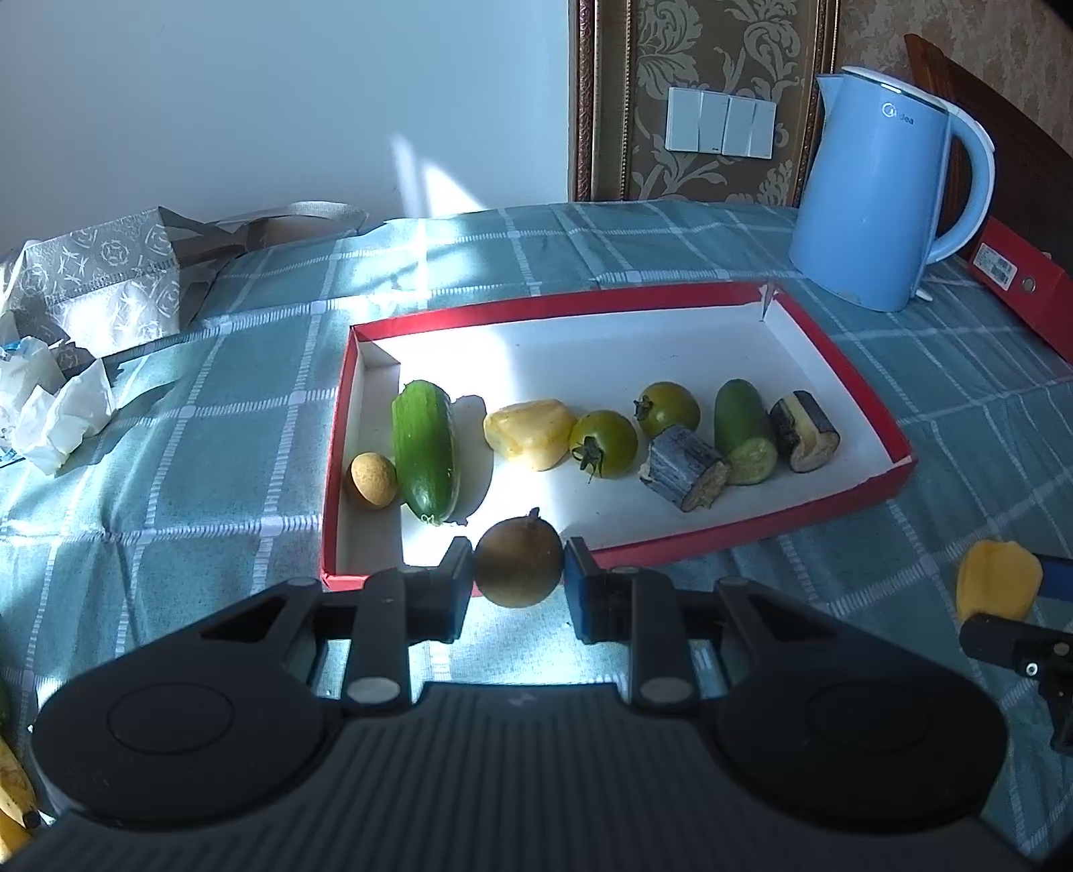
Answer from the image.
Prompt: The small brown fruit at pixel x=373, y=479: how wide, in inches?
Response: ~1.0in

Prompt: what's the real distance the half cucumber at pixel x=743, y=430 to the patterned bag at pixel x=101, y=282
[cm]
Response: ~52.0cm

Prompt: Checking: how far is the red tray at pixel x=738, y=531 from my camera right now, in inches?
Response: ~8.3in

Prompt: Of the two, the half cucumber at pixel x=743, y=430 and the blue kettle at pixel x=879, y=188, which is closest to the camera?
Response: the half cucumber

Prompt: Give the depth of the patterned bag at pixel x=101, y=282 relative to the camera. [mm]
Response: ~323mm

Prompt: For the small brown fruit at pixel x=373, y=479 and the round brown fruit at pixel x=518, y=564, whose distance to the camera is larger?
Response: the small brown fruit

